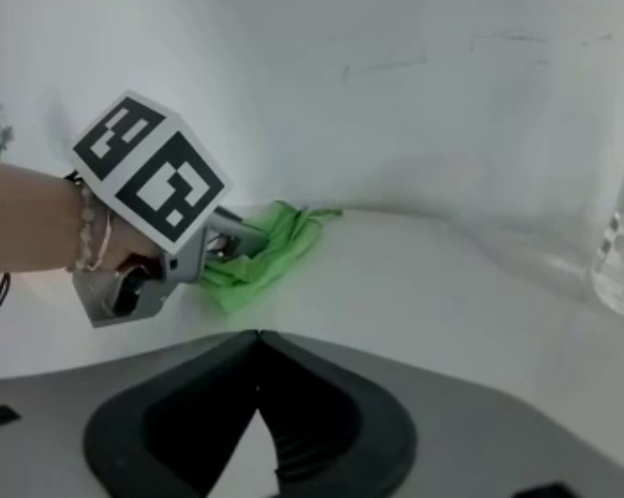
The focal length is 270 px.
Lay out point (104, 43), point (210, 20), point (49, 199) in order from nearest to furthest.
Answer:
point (49, 199) < point (210, 20) < point (104, 43)

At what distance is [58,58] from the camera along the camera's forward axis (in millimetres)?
287

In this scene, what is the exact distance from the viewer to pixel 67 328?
24.5 centimetres

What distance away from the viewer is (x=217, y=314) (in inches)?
9.72

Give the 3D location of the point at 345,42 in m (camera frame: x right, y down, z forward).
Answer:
(0.042, -0.209, 0.232)

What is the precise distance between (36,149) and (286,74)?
0.728 m

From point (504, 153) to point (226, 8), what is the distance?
1.161ft

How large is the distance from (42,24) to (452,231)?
75.5 centimetres

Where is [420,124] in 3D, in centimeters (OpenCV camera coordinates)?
(12.2, -13.0, 27.1)

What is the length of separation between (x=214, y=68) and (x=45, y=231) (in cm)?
27.4

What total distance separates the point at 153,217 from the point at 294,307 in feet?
0.477

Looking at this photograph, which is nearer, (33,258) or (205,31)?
(33,258)

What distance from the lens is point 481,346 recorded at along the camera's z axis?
0.183 m

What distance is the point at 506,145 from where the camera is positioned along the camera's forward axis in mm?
261

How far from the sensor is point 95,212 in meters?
0.132

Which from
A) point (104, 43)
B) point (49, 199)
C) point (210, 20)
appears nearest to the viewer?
point (49, 199)

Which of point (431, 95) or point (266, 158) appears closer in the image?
point (431, 95)

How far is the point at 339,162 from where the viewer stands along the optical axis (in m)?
0.320

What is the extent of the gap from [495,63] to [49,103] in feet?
2.524

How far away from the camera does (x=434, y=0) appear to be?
0.189 meters

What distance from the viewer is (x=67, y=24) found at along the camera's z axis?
0.794ft

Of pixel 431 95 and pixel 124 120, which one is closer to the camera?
pixel 124 120

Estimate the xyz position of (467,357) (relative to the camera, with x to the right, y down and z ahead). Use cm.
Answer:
(10.8, 7.6, 18.0)
